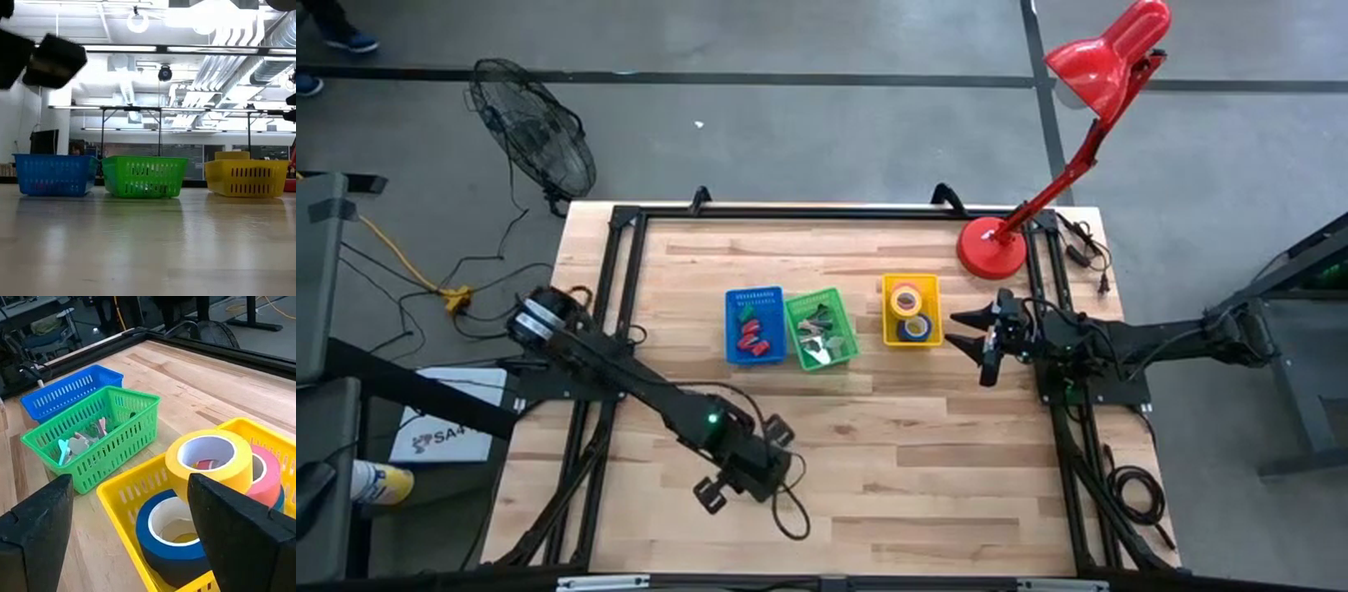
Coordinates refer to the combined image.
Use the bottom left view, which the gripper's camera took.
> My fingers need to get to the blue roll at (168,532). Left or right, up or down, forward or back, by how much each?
The gripper-frame move from the fingertips to the blue roll at (168,532) is 3.4 centimetres right, 8.5 centimetres down and 7.5 centimetres forward.
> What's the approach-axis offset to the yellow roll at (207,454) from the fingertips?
The axial distance from the jaws to the yellow roll at (207,454) is 11.2 centimetres.
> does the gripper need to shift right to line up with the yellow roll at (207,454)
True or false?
true
